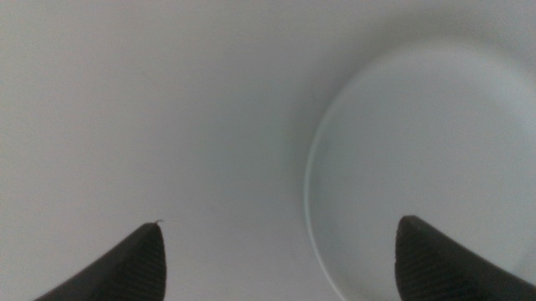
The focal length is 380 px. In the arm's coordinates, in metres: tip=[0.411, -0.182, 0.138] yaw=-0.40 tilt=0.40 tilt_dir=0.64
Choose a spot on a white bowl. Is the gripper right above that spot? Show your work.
White bowl: at (435, 167)
Going straight down, the gripper lands at: (235, 195)
Offset right in the picture ≈ 0.136 m
Offset up in the picture ≈ 0.013 m
Picture right, in the arm's axes = (cos(yaw), sin(yaw)) = (cos(-0.40), sin(-0.40)) = (0.921, -0.389)
Picture up, in the arm's axes = (-sin(yaw), cos(yaw)) = (0.389, 0.921)
Move = offset right * picture right + offset up * picture up = 0.136 * (0.921, -0.389) + 0.013 * (0.389, 0.921) = (0.130, -0.041) m
Target = tip + move = (0.411, -0.182) + (0.130, -0.041) = (0.541, -0.223) m
Length of the move = sqrt(0.130^2 + (-0.041)^2) = 0.136 m
Lined up (within 0.02 m)? 0.136 >= 0.02, so no
